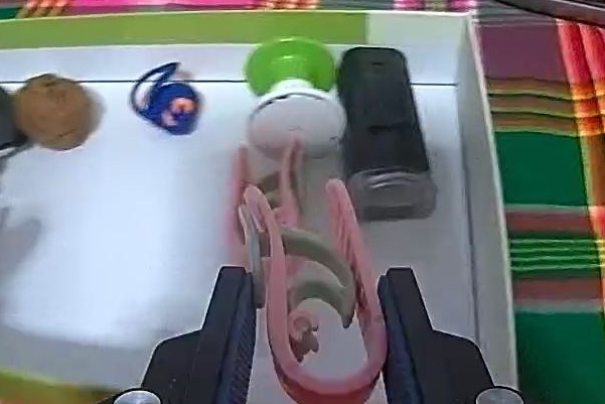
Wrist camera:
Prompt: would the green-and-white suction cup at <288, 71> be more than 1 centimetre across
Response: yes

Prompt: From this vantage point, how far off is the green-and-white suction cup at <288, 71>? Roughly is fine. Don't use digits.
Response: twenty-two centimetres

